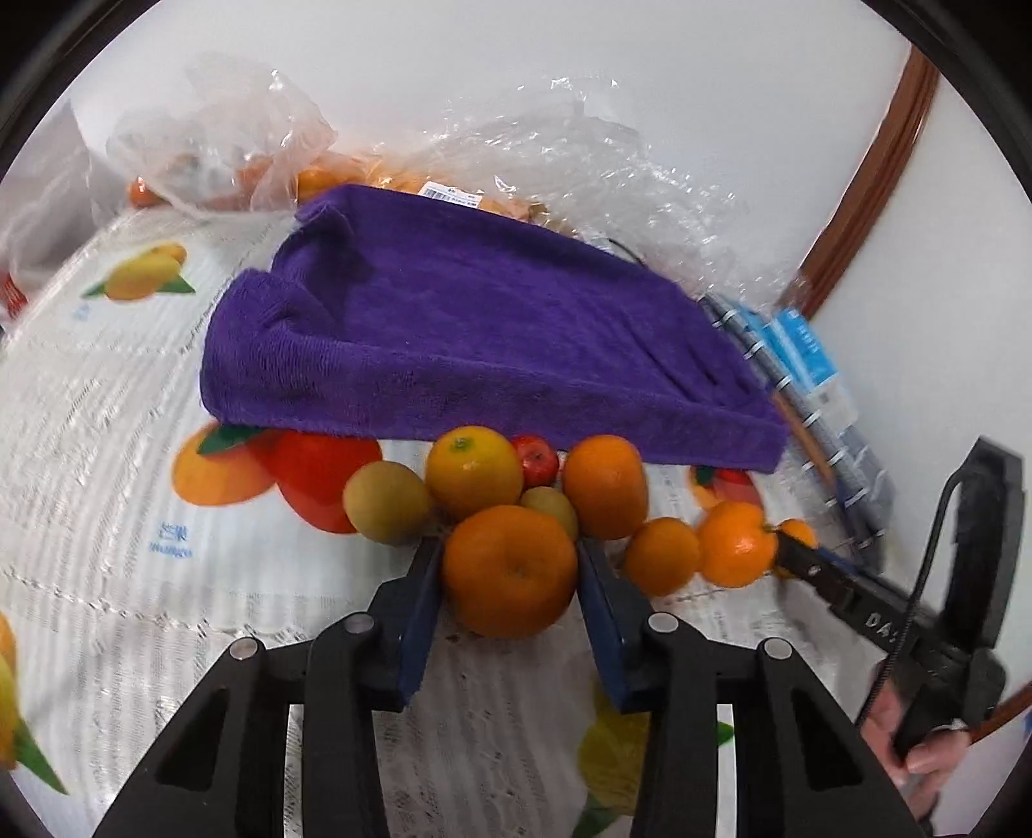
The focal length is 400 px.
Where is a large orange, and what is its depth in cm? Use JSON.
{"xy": [509, 570], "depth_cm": 9.6}
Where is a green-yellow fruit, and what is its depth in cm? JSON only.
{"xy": [386, 501], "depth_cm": 11.4}
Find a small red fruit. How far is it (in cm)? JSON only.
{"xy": [535, 459], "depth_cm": 15.0}
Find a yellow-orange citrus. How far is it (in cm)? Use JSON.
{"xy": [474, 474], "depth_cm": 12.3}
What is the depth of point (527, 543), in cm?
10.0
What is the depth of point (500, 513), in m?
0.106
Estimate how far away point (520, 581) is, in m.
0.096
